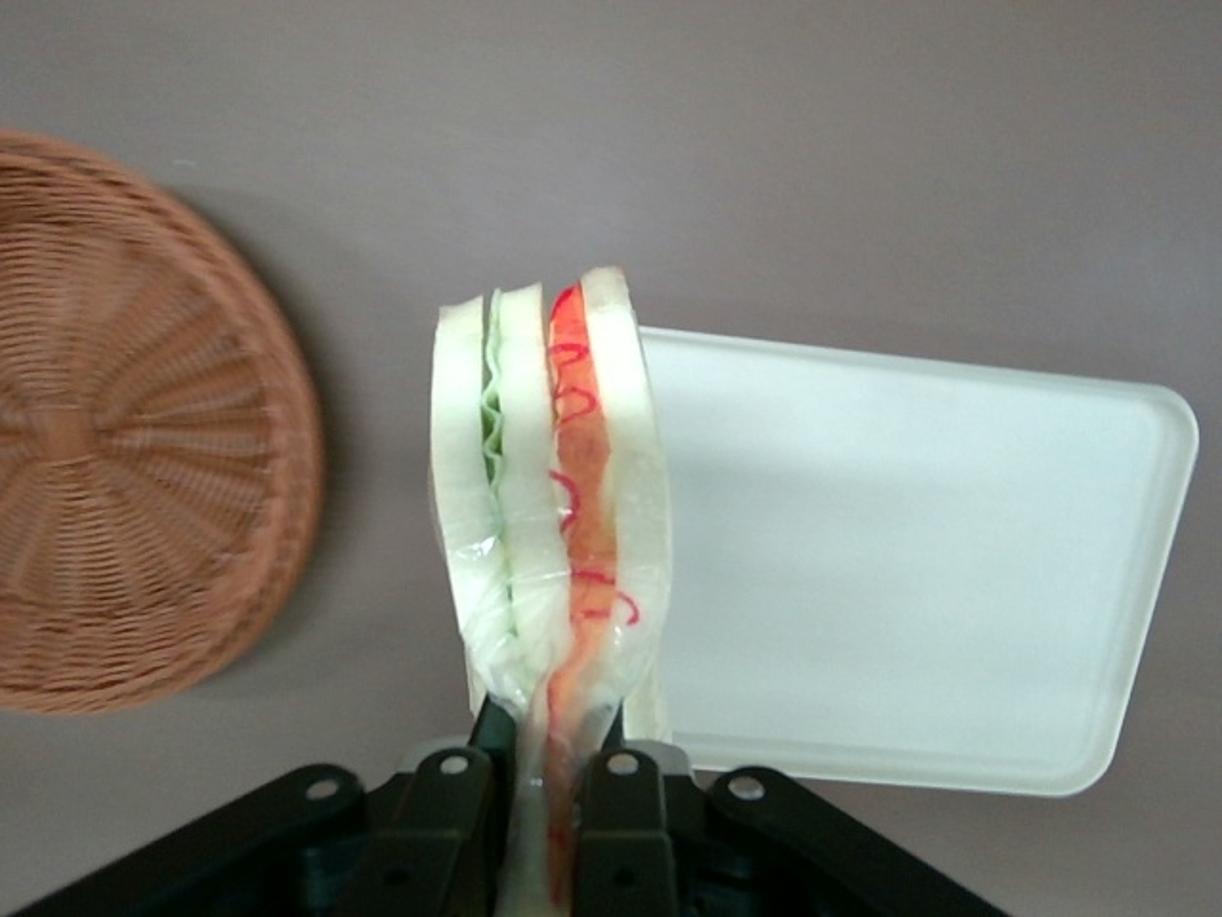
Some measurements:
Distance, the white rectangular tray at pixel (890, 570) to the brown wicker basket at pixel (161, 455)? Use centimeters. Roughly 42.7 cm
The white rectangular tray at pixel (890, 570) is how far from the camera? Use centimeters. Roughly 44.9 cm
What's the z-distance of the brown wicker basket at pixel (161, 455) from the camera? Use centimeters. Roughly 40.8 cm
